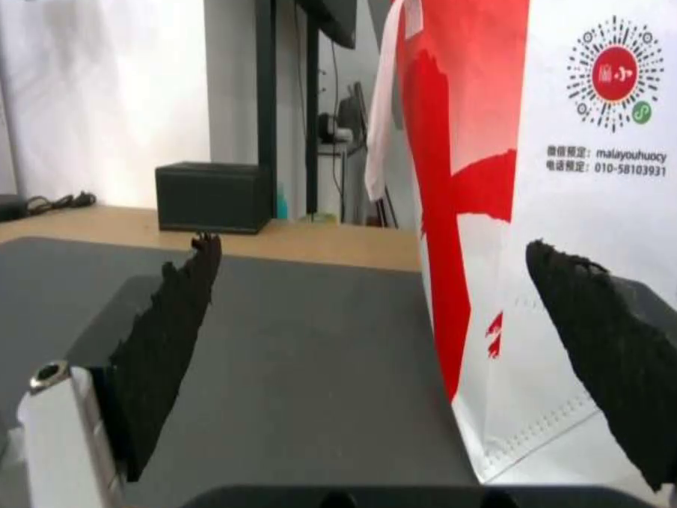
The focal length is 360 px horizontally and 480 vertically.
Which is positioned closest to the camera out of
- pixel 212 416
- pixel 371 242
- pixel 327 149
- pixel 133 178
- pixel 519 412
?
pixel 519 412

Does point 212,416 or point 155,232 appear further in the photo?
point 155,232

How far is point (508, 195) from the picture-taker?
8.46 inches

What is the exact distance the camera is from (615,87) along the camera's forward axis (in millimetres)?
194

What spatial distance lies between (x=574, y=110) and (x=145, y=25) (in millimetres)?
905

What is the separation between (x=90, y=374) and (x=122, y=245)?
0.68 metres

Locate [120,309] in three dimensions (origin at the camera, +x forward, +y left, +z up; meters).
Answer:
(0.087, 0.052, -0.010)

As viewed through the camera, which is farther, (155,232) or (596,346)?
(155,232)

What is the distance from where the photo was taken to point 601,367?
0.302 feet

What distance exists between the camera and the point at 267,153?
97.0 cm

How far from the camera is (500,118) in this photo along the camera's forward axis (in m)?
0.21

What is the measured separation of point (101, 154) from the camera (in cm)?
89.9

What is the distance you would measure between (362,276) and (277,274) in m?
0.13

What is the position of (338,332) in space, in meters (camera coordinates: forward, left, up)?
(0.429, 0.000, -0.069)

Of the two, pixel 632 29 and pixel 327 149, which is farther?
pixel 327 149

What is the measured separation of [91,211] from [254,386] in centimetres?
74.6

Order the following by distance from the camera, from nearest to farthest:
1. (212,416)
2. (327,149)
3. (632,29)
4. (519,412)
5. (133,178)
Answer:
(632,29)
(519,412)
(212,416)
(133,178)
(327,149)

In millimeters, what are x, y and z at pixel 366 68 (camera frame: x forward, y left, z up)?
(2745, -218, 1057)

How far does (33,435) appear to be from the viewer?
0.06 m

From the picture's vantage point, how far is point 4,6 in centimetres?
86.1

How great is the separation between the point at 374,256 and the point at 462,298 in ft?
1.35

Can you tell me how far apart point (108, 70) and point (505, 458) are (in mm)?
994

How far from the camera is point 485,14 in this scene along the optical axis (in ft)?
0.68
